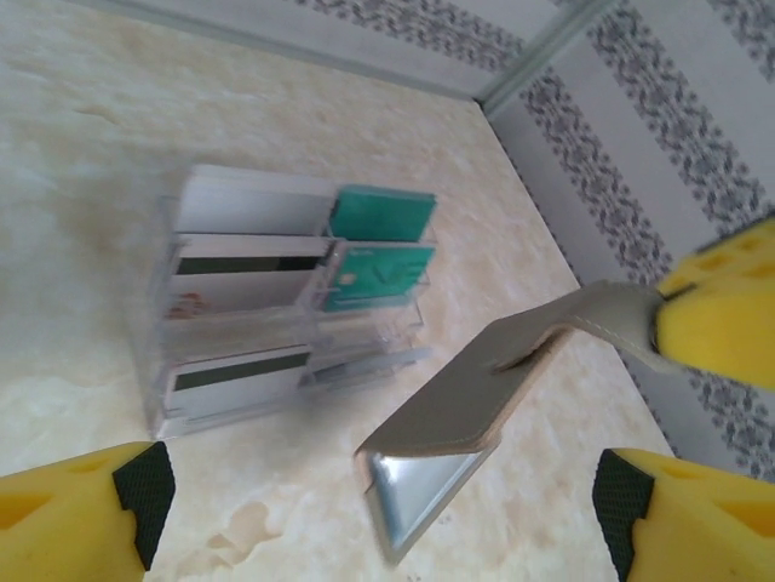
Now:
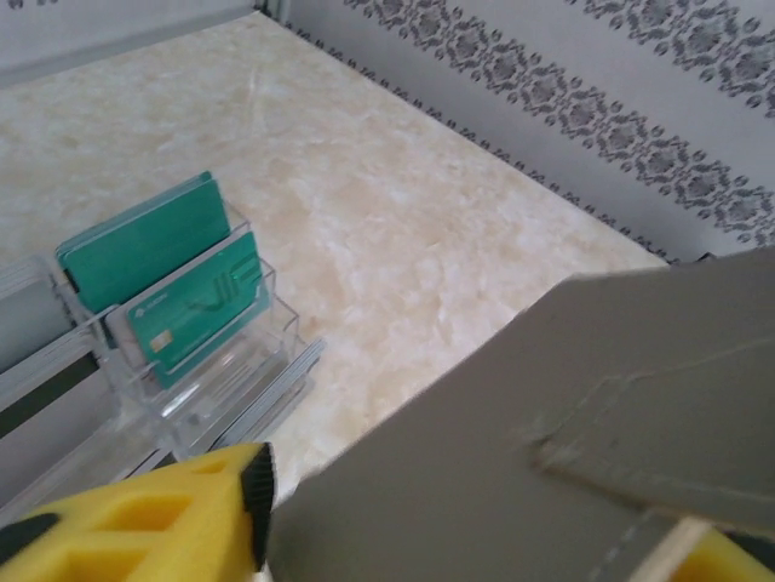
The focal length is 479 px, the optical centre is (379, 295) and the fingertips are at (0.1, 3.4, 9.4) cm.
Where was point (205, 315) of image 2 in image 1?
[375, 282]
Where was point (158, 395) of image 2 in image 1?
[317, 312]
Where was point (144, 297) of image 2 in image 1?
[361, 245]
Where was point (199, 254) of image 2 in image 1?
[397, 240]
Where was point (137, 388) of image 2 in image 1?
[315, 298]
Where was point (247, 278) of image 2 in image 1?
[410, 276]
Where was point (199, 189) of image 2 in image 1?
[424, 203]
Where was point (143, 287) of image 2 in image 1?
[362, 239]
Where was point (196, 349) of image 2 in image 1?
[355, 300]
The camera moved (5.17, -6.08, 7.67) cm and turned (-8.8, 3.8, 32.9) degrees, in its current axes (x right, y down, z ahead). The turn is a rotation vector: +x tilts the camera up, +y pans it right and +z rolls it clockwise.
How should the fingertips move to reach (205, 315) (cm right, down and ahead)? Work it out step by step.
Match in image 1: (375, 282)
Lens distortion: small
With the camera's turn undone = (375, 282) rotated by (8.8, -3.8, -32.9) degrees = (317, 225)
Disparity in x = 317 - 205 = 112 px
Pixels from centre = 317 - 379 = -62 px
Depth = (focal length * move right - pixels from centre * move ahead) / disparity = (479 * 5.17 - (-62) * 7.67) / 112 = (2476.43 - (-475.54)) / 112 = 2951.97 / 112 = 26.4 cm
Right of the camera = (x - centre x) * depth / focal length = (205 - 379) * 26.4 / 479 = -9.6 cm
Down from the camera = (y - centre y) * depth / focal length = (315 - 295) * 26.4 / 479 = 1.1 cm
From the fingertips = (right, down, depth) - fingertips = (-9.6, 1.1, 26.4) - (0.1, 3.4, 9.4) = (-9.7, -2.3, 17.0) cm
Would the fingertips close on that exact spot? no
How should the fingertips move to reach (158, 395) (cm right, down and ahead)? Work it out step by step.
Match in image 1: (317, 312)
Lens distortion: small
With the camera's turn undone = (317, 312) rotated by (8.8, -3.8, -32.9) degrees = (285, 282)
Disparity in x = 285 - 158 = 127 px
Pixels from centre = 285 - 379 = -94 px
Depth = (focal length * move right - pixels from centre * move ahead) / disparity = (479 * 5.17 - (-94) * 7.67) / 127 = (2476.43 - (-720.98)) / 127 = 3197.41 / 127 = 25.2 cm
Right of the camera ≈ -11.8 cm
Down from the camera ≈ 5.4 cm
From the fingertips = (right, down, depth) - fingertips = (-11.8, 5.4, 25.2) - (0.1, 3.4, 9.4) = (-11.9, 2.0, 15.8) cm
Would the fingertips close on that exact spot? no
